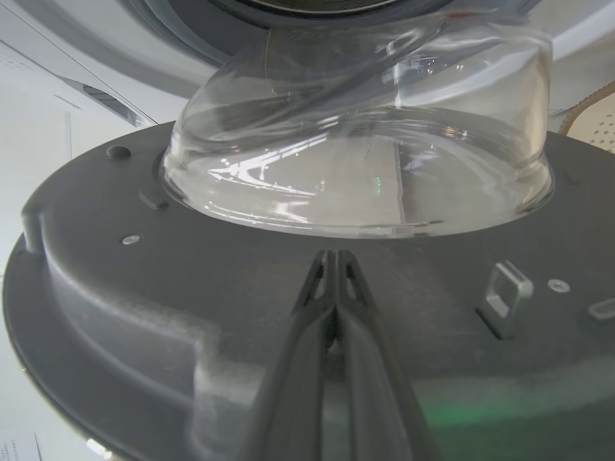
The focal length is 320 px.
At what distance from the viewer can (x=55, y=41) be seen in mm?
270

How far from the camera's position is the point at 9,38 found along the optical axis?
0.252 m

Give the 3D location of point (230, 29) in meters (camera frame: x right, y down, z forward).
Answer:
(-0.069, -0.179, 0.294)

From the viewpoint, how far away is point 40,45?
0.270 m

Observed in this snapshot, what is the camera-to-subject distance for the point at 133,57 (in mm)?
306

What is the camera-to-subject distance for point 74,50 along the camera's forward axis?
11.19 inches

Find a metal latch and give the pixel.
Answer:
(506, 288)

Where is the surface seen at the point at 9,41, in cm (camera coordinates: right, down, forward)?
(-23.6, -15.0, 25.7)

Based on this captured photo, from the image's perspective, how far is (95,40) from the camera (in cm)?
27.6

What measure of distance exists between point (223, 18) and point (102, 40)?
0.103 m

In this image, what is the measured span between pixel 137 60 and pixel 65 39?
5.6 centimetres

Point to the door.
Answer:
(169, 301)

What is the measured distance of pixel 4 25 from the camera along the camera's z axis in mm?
236

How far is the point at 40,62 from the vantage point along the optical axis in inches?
11.49
